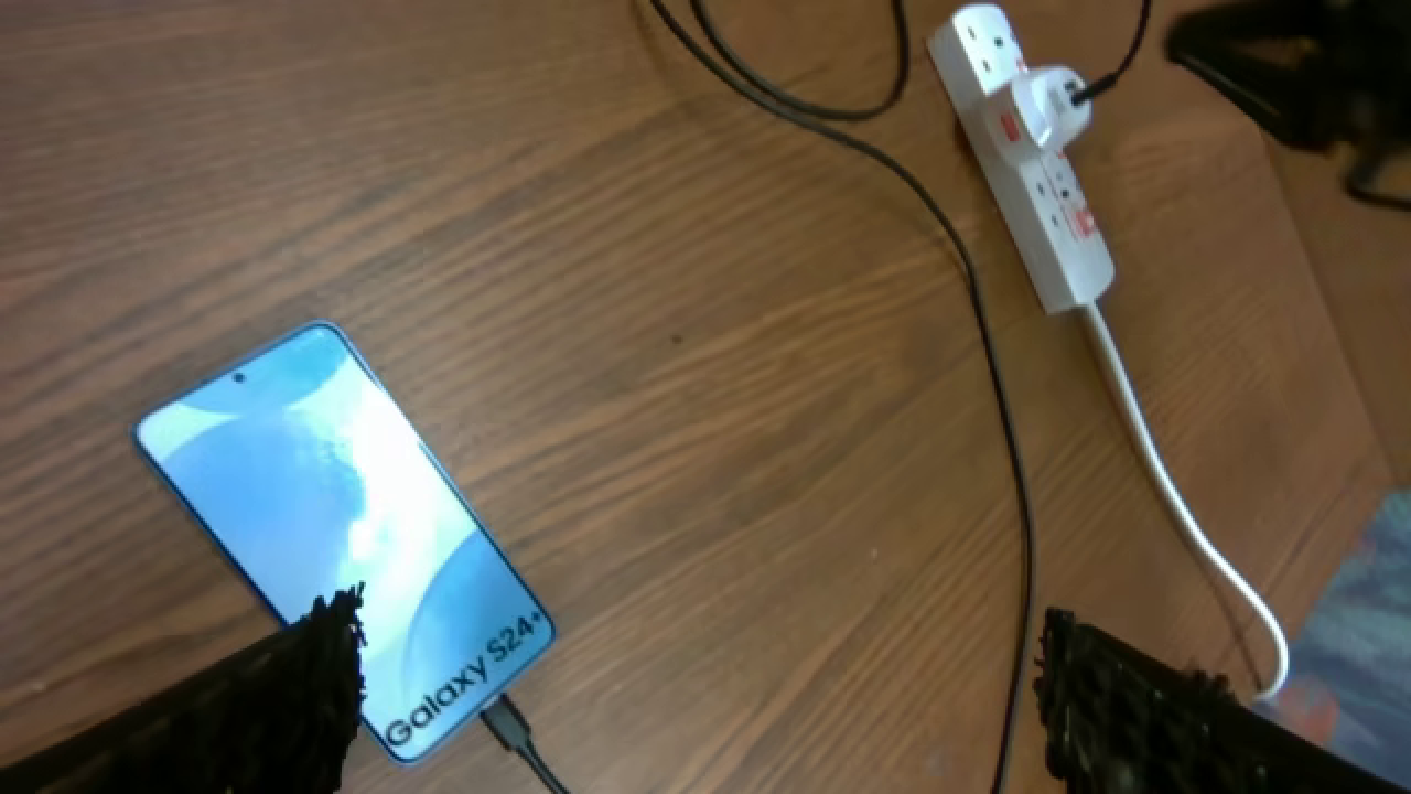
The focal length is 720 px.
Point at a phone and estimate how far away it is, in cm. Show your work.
Position in the image: (287, 451)
Edge pixels: (226, 372), (490, 702)
Span in pixels = √((490 - 226)² + (702 - 372)²) = 423 px
Physical span ≈ 15.7 cm
Distance = focal length × physical span / span in pixels = 720 × 15.7 / 423 = 26.7 cm
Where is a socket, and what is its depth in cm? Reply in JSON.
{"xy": [977, 54], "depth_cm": 45.3}
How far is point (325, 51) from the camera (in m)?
0.291
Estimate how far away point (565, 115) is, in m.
0.338
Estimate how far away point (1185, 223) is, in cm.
59.3
